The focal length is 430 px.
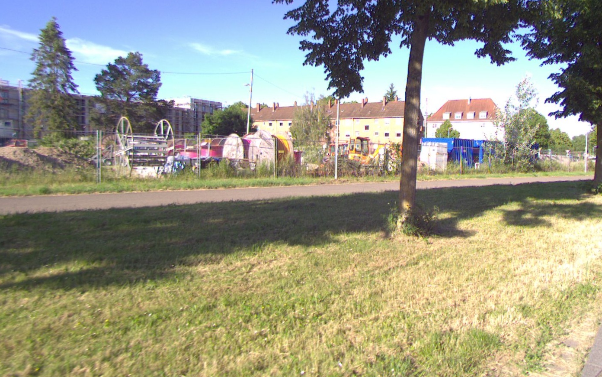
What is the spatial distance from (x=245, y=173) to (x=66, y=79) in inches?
2304

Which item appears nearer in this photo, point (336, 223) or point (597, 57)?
point (336, 223)

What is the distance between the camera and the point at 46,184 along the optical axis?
13306 mm

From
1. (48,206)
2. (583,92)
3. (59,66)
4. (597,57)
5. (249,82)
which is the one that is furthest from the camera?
(59,66)

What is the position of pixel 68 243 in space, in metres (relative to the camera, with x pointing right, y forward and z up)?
(-3.49, 6.89, -0.79)

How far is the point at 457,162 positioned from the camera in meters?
27.6

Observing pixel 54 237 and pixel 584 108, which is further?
pixel 584 108

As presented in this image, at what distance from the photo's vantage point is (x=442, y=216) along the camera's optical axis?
9.59 metres

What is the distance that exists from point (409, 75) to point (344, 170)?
45.7ft

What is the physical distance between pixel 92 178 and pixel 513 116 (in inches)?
1175

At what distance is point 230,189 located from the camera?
1498 centimetres

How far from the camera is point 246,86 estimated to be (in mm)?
40834

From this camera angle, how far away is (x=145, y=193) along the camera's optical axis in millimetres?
13573

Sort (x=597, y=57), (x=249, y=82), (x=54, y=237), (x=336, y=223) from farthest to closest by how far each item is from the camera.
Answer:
(x=249, y=82)
(x=597, y=57)
(x=336, y=223)
(x=54, y=237)

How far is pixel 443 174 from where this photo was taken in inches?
950

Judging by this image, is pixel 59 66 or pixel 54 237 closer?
pixel 54 237

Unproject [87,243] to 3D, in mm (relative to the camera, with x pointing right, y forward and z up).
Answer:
(-3254, 6950, -800)

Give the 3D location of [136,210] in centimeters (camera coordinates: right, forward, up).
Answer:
(-354, 968, -45)

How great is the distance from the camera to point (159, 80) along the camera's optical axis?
72201mm

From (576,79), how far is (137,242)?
12.4m

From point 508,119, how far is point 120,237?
29.2 meters

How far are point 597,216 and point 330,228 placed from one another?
5.84 metres

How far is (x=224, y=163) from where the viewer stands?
18076mm
